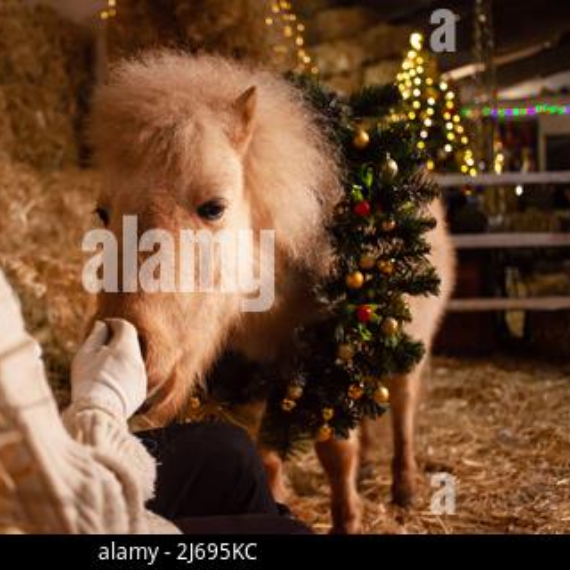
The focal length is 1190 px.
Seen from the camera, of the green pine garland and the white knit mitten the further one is the green pine garland.
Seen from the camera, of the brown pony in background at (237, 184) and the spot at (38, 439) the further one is the brown pony in background at (237, 184).
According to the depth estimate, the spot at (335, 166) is 7 ft from the camera.
